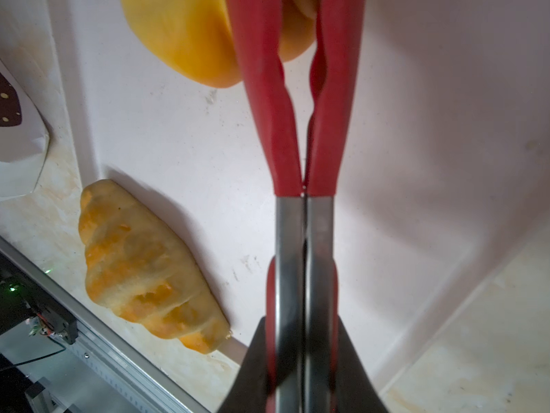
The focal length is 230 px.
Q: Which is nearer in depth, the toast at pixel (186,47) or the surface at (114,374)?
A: the toast at pixel (186,47)
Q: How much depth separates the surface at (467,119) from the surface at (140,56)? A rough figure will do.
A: approx. 6 centimeters
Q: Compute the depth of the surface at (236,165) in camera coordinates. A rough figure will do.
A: approx. 14 centimeters
